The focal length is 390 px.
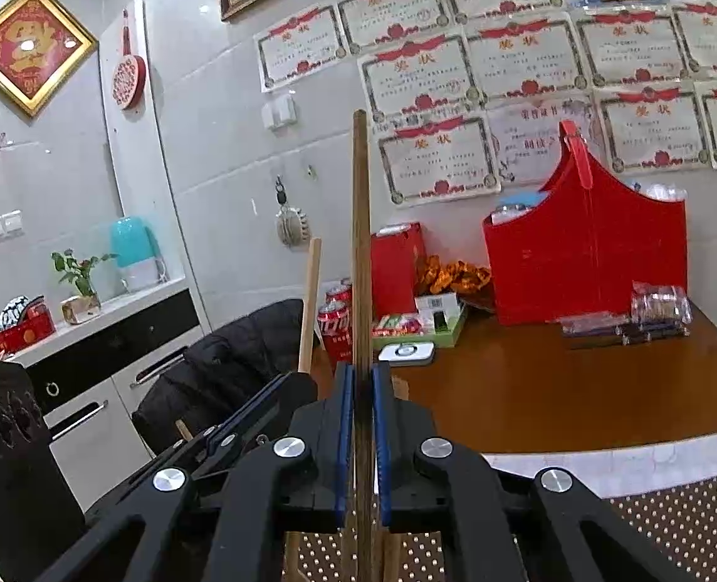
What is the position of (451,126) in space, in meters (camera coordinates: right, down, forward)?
(0.218, -0.383, 0.830)

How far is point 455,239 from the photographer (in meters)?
0.921

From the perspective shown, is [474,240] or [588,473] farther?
[474,240]

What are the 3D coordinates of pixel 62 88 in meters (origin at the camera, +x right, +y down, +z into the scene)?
(-1.246, -0.827, 1.091)

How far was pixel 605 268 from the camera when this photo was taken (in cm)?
60.1

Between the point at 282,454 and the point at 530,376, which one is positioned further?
the point at 530,376

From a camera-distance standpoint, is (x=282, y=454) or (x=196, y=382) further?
(x=196, y=382)

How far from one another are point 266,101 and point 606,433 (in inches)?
43.98

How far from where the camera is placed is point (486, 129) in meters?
0.798

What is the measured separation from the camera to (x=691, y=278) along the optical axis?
0.674m

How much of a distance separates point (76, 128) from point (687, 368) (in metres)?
1.997

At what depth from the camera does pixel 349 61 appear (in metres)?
0.872

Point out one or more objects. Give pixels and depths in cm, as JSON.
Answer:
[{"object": "wooden table", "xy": [581, 391], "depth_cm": 46.1}, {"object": "snack tray", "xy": [424, 325], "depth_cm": 78.2}, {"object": "dark wooden chopstick", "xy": [360, 240], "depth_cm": 15.7}, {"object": "red basket", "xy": [587, 253], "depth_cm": 60.8}]

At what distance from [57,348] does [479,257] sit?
47.91 inches

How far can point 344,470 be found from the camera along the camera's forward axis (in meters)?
0.073

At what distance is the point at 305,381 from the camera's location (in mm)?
167

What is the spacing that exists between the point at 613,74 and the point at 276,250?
1.046m

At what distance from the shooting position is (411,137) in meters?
0.881
